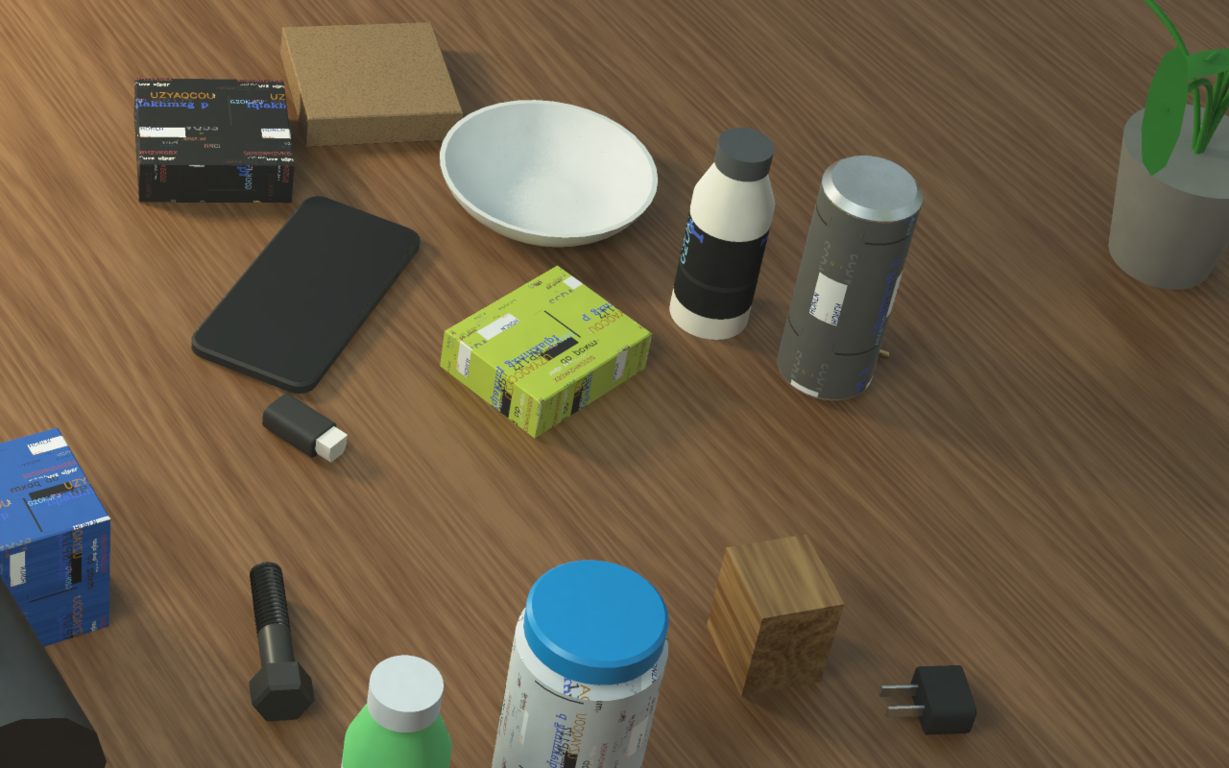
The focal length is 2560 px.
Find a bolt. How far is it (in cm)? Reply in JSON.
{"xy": [279, 668], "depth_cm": 117.0}
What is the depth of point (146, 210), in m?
1.43
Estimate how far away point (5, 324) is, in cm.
134.6
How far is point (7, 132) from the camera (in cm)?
146.2
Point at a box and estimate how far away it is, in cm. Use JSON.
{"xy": [545, 350], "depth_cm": 135.2}
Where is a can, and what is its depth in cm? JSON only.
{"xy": [849, 276], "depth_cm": 133.1}
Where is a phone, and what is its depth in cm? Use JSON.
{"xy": [306, 295], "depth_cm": 138.5}
